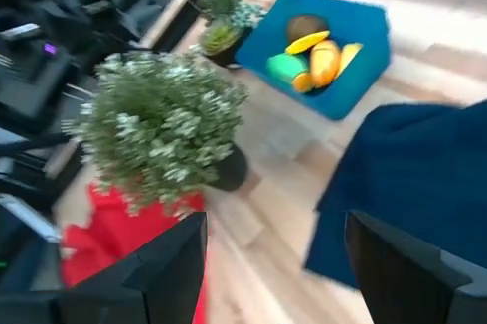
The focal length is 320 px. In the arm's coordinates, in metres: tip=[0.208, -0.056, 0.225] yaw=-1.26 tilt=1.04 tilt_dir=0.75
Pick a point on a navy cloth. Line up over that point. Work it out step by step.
Navy cloth: pixel (449, 169)
Going straight down, the gripper lands at: (423, 305)
Offset right in the image ≈ 0.053 m
Offset up in the image ≈ 0.110 m
Image right, in the arm's axes = (cos(yaw), sin(yaw)) = (cos(-1.26), sin(-1.26)) = (0.306, -0.952)
Image up, in the arm's axes = (-sin(yaw), cos(yaw)) = (0.952, 0.306)
Move = offset right × image right + offset up × image up = 0.053 × (0.306, -0.952) + 0.110 × (0.952, 0.306) = (0.121, -0.017) m
Goal = tip + move = (0.208, -0.056) + (0.121, -0.017) = (0.329, -0.073) m
Distance to move = √(0.121² + (-0.017)²) = 0.122 m
Lined up before moving (within 0.02 m)? 0.122 ≥ 0.02, so no
